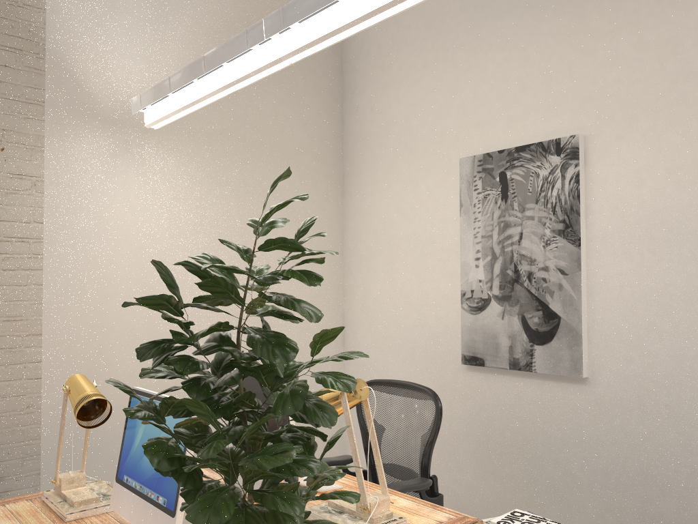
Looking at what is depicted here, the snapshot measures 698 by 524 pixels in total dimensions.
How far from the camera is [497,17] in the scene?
3.37m

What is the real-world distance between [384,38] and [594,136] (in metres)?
1.72

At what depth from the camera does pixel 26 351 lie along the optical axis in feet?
9.66

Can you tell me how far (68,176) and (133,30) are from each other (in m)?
0.92

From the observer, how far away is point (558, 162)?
9.92 ft

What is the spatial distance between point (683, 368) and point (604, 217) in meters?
0.76

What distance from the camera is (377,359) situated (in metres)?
4.04

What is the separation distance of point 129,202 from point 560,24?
8.05 ft

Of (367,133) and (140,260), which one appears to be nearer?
(140,260)

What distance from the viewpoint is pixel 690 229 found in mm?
2608

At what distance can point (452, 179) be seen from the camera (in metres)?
3.59

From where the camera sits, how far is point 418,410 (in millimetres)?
3001

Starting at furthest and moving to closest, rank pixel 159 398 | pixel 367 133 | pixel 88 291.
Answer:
pixel 367 133 > pixel 88 291 > pixel 159 398

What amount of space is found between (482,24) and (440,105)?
50cm

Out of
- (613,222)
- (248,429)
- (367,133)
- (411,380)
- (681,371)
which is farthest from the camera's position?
(367,133)

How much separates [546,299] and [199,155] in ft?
6.98

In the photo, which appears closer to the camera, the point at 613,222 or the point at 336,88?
the point at 613,222

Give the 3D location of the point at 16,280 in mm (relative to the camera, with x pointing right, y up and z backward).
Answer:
(-1611, -45, -2923)

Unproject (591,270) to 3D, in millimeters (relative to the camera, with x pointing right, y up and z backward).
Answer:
(1177, 4, -2937)

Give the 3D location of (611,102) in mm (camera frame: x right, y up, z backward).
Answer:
(1250, 805, -2874)

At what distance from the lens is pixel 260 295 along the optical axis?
122 cm

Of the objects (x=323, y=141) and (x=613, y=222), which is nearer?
(x=613, y=222)

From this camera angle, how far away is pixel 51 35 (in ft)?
10.0
